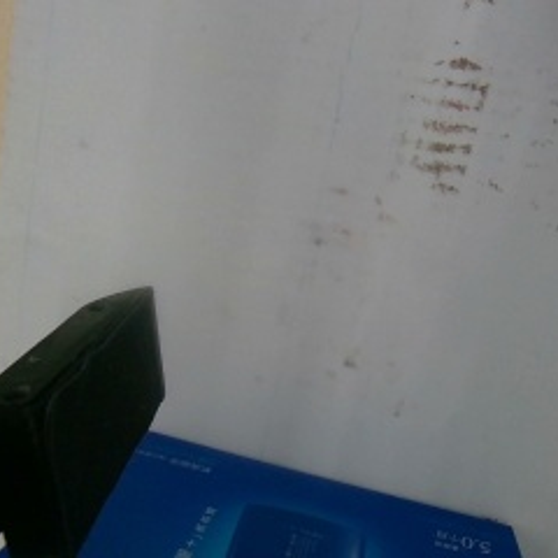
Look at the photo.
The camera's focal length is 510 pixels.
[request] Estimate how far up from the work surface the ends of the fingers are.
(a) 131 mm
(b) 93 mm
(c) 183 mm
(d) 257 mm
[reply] (c)
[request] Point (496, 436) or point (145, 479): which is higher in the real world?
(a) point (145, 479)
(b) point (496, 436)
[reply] (a)
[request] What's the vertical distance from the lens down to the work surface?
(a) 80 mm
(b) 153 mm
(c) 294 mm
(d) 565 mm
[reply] (c)
